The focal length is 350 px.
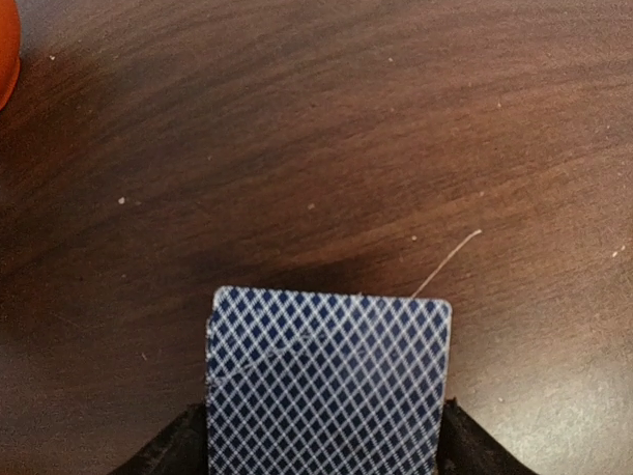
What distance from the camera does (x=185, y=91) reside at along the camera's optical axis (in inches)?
4.67

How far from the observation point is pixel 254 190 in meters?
0.11

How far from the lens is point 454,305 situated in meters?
0.10

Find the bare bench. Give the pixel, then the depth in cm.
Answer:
[343,121], 11.0 cm

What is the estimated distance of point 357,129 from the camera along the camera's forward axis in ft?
0.36

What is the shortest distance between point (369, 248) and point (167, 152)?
0.08 metres

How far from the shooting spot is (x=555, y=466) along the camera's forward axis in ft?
0.28

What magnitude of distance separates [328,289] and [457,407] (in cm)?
5.0

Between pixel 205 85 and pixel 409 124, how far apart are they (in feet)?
0.25

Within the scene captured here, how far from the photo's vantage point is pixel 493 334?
0.10m

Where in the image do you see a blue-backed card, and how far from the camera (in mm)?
(327, 386), 75 mm

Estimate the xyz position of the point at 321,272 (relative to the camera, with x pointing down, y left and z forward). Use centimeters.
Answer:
(1.0, -0.2, 10.3)

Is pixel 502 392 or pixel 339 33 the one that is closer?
pixel 502 392

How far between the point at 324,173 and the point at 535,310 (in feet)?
0.26

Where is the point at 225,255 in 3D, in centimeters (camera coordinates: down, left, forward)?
(0.6, 2.9, 10.7)

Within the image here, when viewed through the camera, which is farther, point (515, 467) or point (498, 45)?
point (498, 45)

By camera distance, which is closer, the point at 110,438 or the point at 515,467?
the point at 515,467

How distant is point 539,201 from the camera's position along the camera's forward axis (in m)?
0.10

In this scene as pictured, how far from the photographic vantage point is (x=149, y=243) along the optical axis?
0.362ft
